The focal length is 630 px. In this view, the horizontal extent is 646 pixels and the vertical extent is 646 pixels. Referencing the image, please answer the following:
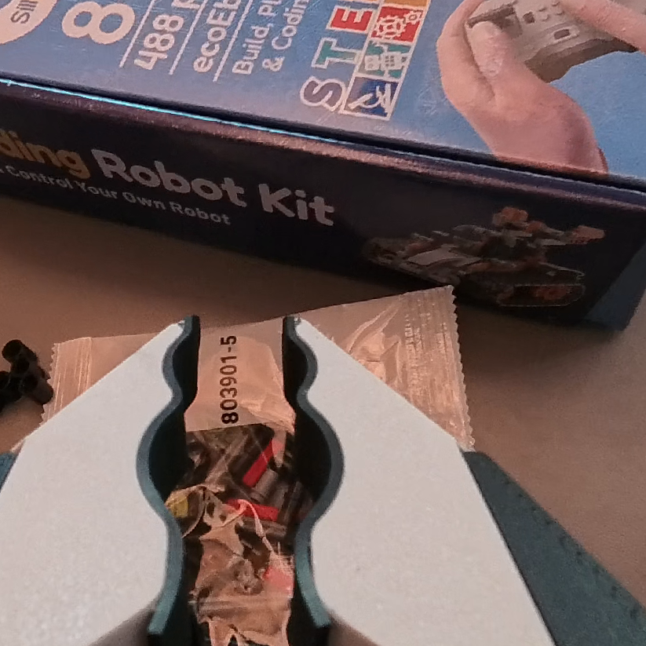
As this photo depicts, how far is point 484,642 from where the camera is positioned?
2.62 inches

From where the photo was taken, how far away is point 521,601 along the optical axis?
0.236 ft

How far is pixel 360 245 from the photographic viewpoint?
0.189 m

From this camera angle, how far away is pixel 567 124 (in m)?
0.158

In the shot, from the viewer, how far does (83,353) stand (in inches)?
7.74

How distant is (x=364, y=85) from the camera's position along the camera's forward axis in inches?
6.57

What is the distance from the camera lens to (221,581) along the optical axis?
16.1 cm

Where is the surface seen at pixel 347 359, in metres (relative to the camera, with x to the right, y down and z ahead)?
(0.004, 0.008, 0.118)

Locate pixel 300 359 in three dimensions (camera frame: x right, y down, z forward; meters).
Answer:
(-0.005, 0.008, 0.120)

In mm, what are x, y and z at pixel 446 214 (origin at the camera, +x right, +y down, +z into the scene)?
(29, -25, 164)

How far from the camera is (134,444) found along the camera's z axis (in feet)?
0.298

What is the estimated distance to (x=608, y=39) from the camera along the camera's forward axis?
16.9 cm
